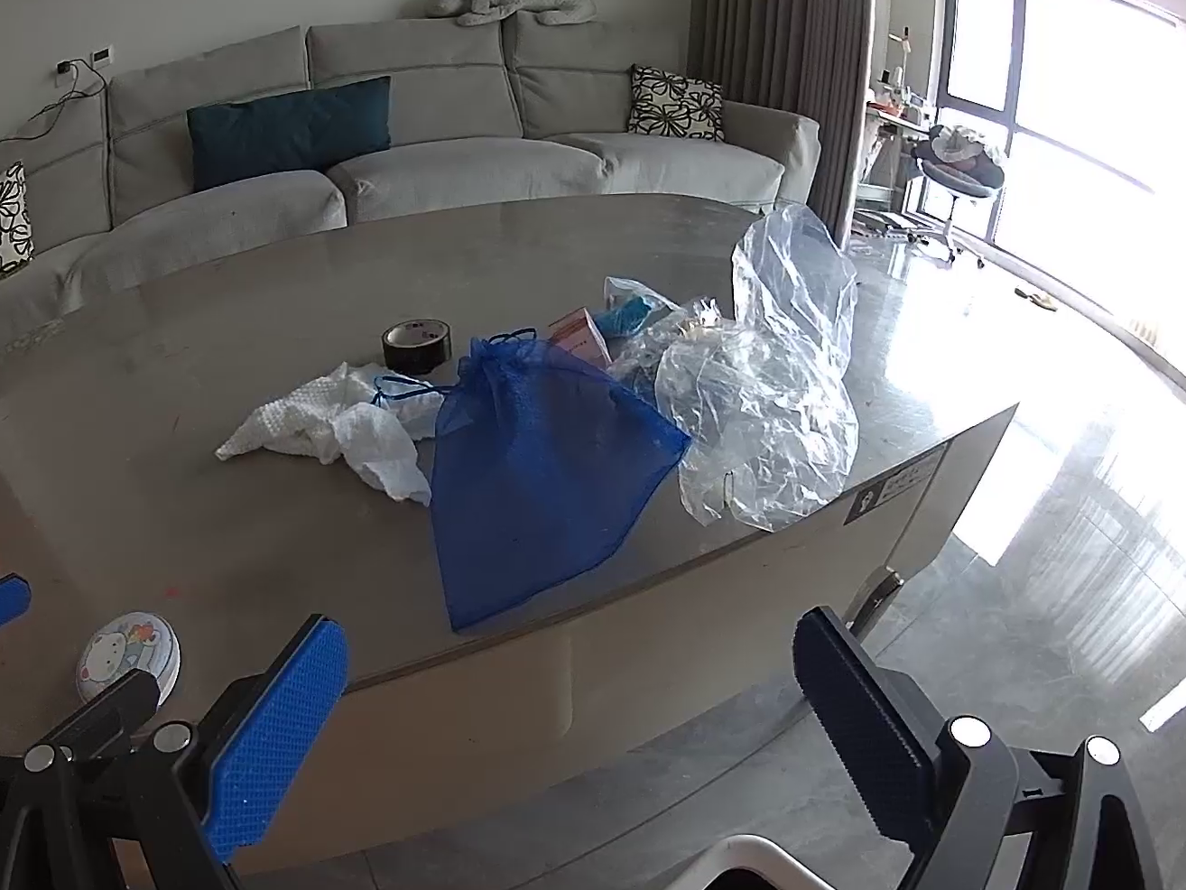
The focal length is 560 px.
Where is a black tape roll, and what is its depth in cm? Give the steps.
Position in the image: (417, 344)
Opposite edges: (382, 351), (452, 345)
Size in pixels = sqrt((452 - 382)**2 + (351 - 345)**2) = 70 px
True size ~ 4.8 cm
Depth = focal length * true size / size in pixels = 560 * 4.8 / 70 = 38.4 cm
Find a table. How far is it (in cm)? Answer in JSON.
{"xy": [122, 452], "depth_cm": 28.8}
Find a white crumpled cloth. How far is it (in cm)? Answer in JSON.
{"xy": [338, 430], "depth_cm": 26.1}
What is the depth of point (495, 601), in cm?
21.2
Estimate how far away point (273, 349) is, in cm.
39.1
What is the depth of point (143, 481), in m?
0.266
